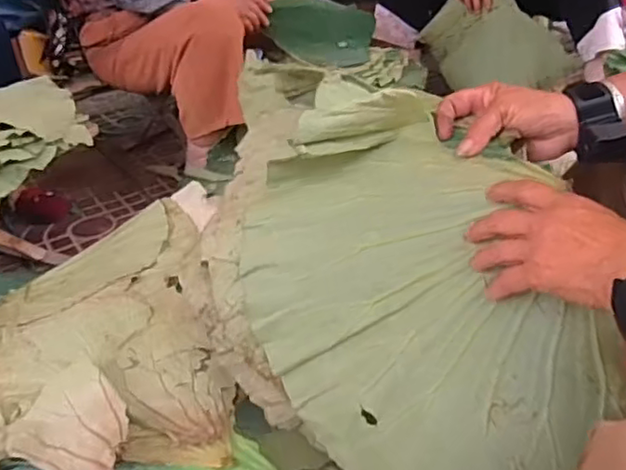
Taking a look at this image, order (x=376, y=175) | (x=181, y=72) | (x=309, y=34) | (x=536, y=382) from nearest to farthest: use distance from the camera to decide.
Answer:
(x=536, y=382) < (x=376, y=175) < (x=181, y=72) < (x=309, y=34)

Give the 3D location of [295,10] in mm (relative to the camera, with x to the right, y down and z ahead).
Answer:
(-43, -597, 1608)

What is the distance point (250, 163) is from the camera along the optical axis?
730 mm

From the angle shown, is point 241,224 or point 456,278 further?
point 241,224

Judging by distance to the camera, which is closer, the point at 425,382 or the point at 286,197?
the point at 425,382

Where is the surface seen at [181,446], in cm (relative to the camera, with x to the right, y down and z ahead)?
(-12.3, 19.7, 62.1)

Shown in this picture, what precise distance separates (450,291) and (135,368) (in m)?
0.373

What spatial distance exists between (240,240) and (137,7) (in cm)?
104.2

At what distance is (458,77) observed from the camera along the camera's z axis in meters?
1.934

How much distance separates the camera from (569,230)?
44.1cm

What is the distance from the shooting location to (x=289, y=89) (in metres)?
0.719

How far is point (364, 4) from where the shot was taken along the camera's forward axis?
1.985 m

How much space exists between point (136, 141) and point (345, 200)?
1447 mm

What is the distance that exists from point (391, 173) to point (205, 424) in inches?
12.14

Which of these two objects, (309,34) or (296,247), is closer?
(296,247)

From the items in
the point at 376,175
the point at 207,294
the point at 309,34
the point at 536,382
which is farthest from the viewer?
the point at 309,34

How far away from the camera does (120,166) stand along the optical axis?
70.51 inches

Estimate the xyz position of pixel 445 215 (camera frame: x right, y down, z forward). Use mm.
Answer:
(119, -20, 557)

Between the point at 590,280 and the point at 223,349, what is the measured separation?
374mm

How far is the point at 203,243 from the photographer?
0.675 m

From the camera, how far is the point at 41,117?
4.006 ft

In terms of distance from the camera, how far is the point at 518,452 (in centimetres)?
51.0

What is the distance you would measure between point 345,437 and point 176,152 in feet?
4.755
